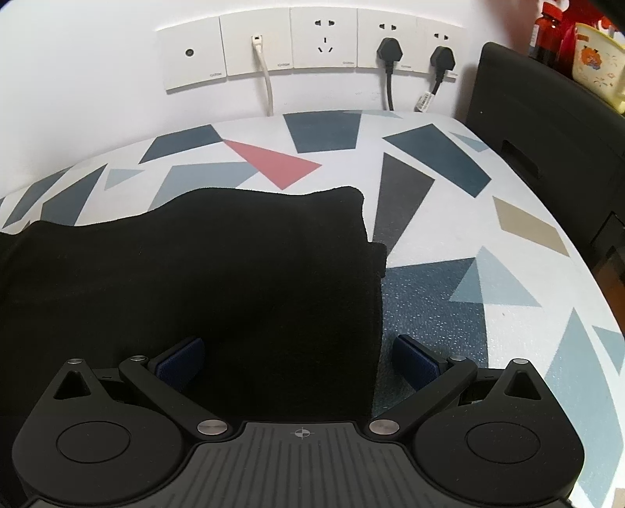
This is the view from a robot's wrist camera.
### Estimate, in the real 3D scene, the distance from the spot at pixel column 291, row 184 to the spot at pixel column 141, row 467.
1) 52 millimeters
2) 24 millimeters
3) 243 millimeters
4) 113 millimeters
3)

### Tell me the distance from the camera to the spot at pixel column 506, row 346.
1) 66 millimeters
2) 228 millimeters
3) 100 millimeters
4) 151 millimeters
4)

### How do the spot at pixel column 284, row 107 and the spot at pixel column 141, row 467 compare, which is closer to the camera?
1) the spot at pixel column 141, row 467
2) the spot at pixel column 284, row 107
1)

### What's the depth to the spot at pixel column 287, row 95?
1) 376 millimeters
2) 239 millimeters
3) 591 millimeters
1)

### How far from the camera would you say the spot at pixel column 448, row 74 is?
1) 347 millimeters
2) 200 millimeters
1)

